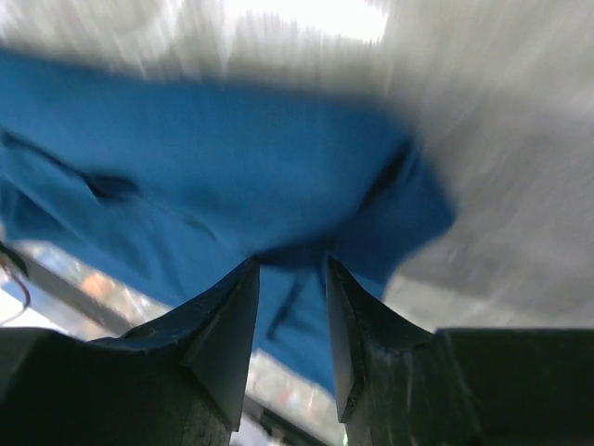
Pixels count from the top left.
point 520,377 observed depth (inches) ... 1.2
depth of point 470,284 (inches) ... 5.2
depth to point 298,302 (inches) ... 7.2
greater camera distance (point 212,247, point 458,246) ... point 212,247
